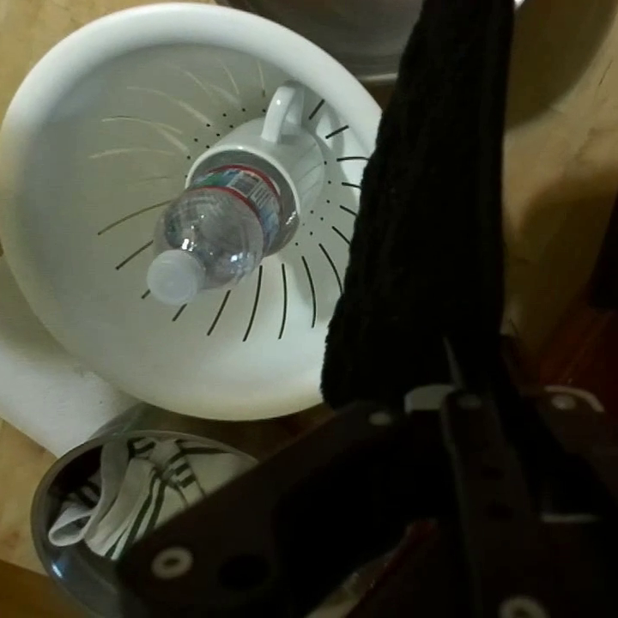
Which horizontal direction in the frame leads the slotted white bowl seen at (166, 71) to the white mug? Right.
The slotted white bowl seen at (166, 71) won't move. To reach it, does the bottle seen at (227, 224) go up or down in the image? Up.
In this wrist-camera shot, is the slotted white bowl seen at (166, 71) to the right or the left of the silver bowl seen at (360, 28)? Left.
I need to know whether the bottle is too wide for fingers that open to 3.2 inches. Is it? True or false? False.
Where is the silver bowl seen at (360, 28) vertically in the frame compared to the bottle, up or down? Up.
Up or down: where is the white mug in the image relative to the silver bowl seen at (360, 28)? Down.
